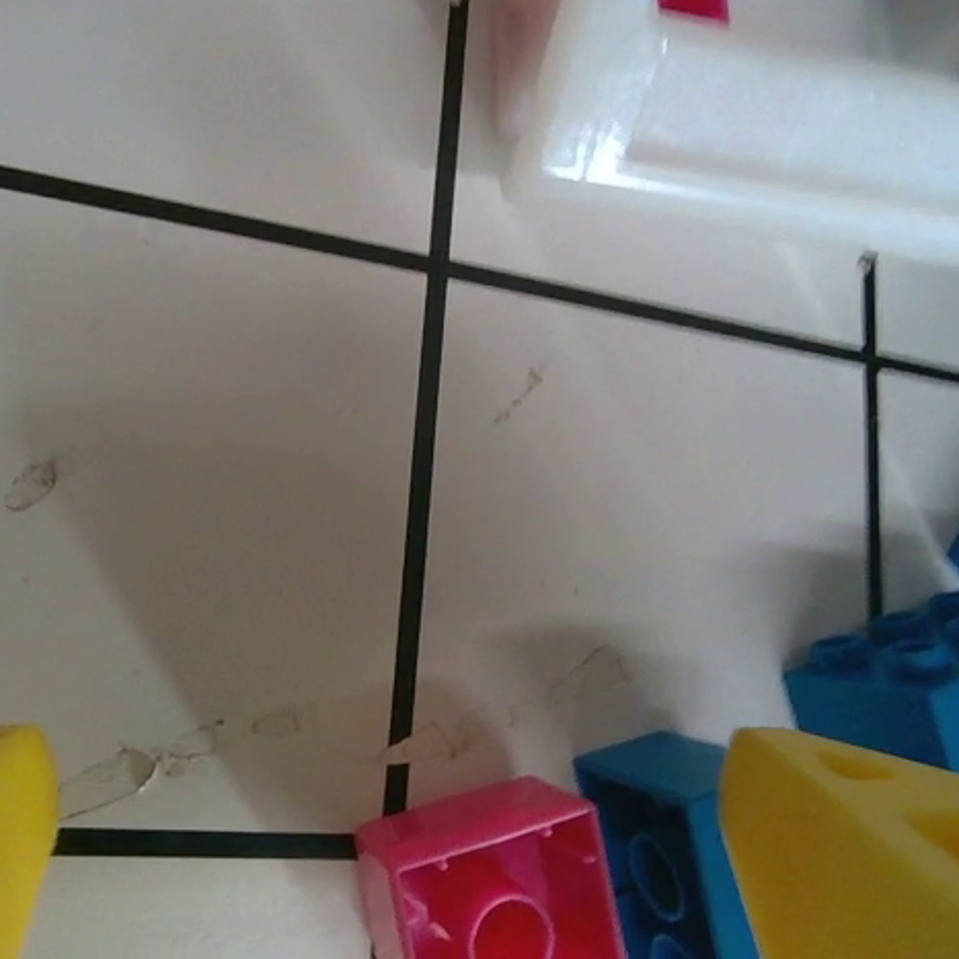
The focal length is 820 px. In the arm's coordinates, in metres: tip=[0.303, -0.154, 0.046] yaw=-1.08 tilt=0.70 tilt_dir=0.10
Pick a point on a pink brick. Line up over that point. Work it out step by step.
Pink brick: at (491, 890)
Spot straight below the gripper: (310, 724)
Offset right in the picture ≈ 0.021 m
Offset up in the picture ≈ -0.020 m
Picture right, in the arm's axes = (cos(yaw), sin(yaw)) = (cos(-1.08), sin(-1.08)) = (0.471, -0.882)
Picture up, in the arm's axes = (-sin(yaw), cos(yaw)) = (0.882, 0.471)
Move = offset right × picture right + offset up × picture up = 0.021 × (0.471, -0.882) + (-0.020) × (0.882, 0.471) = (-0.008, -0.028) m
Target = tip + move = (0.303, -0.154) + (-0.008, -0.028) = (0.295, -0.182) m
Distance to move = √((-0.008)² + (-0.028)²) = 0.029 m
Already lined up (within 0.02 m)? 0.029 ≥ 0.02, so no
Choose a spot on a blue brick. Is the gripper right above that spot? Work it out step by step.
Blue brick: at (670, 838)
Spot straight below the gripper: (310, 724)
Offset right in the picture ≈ 0.050 m
Offset up in the picture ≈ -0.017 m
Picture right, in the arm's axes = (cos(yaw), sin(yaw)) = (cos(-1.08), sin(-1.08)) = (0.471, -0.882)
Picture up, in the arm's axes = (-sin(yaw), cos(yaw)) = (0.882, 0.471)
Move = offset right × picture right + offset up × picture up = 0.050 × (0.471, -0.882) + (-0.017) × (0.882, 0.471) = (0.009, -0.052) m
Target = tip + move = (0.303, -0.154) + (0.009, -0.052) = (0.312, -0.206) m
Distance to move = √(0.009² + (-0.052)²) = 0.053 m
Lined up (within 0.02 m)? 0.053 ≥ 0.02, so no
